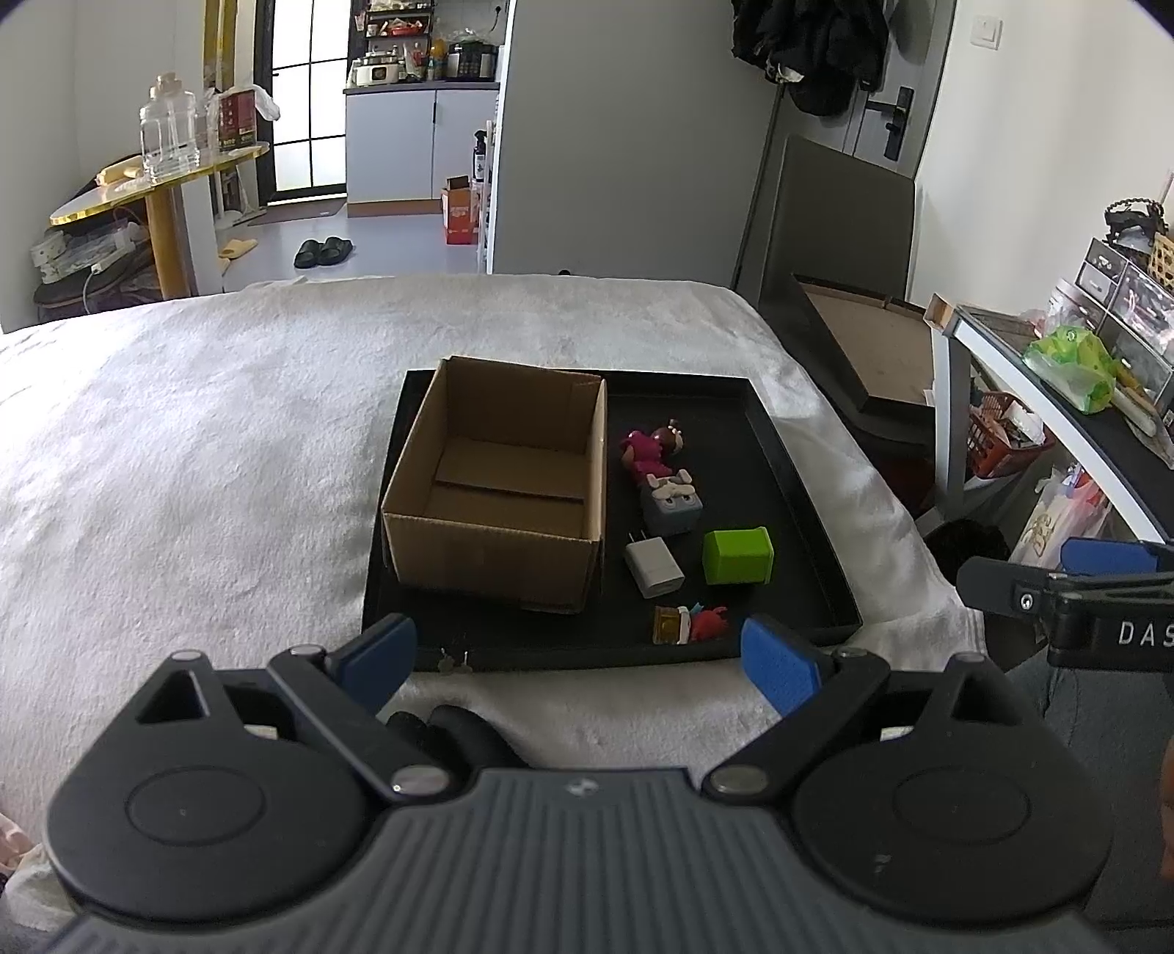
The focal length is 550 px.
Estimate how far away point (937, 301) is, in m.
0.484
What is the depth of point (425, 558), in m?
0.352
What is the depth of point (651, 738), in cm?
34.2
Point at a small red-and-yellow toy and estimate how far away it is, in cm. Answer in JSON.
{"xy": [700, 624], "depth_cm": 38.3}
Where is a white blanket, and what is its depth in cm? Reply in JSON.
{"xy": [184, 456], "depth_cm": 47.2}
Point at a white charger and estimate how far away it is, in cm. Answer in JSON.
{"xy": [654, 569], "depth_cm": 42.1}
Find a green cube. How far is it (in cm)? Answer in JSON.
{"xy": [738, 556], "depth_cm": 40.9}
